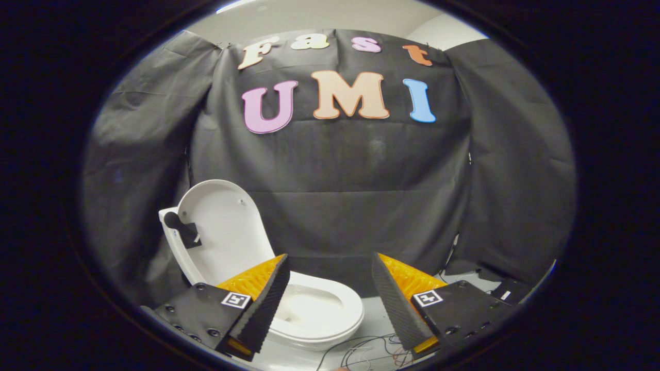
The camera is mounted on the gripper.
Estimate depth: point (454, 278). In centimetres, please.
about 74 centimetres
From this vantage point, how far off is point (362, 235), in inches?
about 30 inches
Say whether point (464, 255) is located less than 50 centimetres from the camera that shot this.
no
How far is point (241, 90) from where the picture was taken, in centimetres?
about 65 centimetres
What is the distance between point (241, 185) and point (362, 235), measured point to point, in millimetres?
about 640 millimetres
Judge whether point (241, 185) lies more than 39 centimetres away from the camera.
yes
